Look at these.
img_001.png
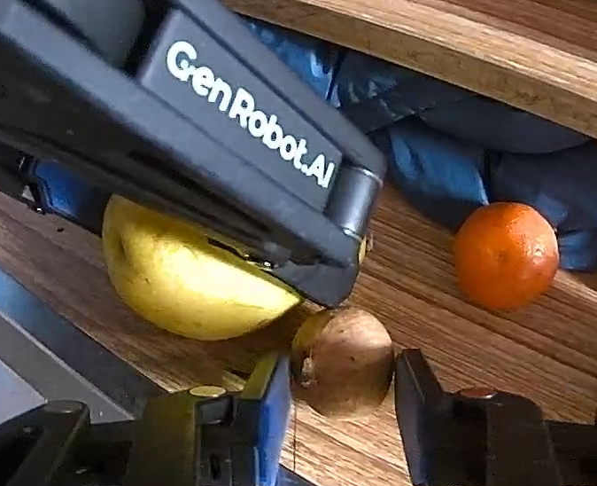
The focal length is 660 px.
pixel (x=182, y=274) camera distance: 0.158 m
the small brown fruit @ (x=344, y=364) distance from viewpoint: 0.137 m
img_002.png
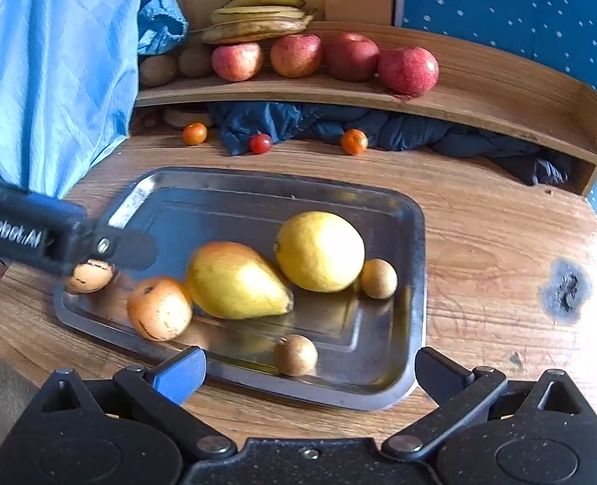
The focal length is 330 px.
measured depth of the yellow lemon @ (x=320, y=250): 0.205 m
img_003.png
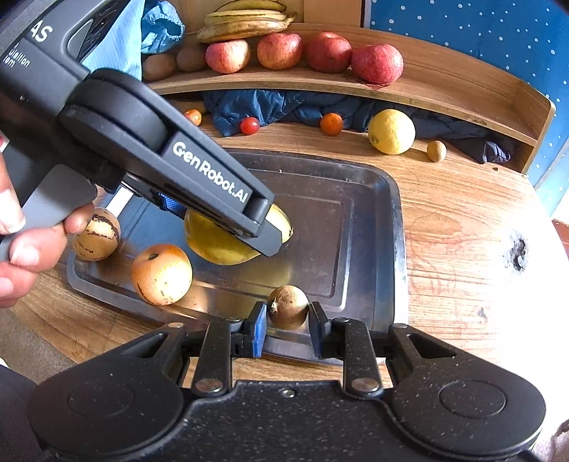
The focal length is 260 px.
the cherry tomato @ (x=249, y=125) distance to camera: 0.323 m
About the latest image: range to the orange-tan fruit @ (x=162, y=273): 0.162 m
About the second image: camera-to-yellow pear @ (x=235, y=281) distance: 0.196 m
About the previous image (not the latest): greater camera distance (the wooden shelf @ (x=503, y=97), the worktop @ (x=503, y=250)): the wooden shelf
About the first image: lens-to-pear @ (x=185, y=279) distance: 0.158 m
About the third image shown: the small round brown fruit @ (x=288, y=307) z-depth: 0.130 m
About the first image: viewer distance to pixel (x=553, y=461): 0.074 m
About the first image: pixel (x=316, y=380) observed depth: 0.139 m
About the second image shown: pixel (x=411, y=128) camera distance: 0.353 m
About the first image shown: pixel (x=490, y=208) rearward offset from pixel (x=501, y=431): 0.096 m
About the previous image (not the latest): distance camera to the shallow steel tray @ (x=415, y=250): 0.247 m
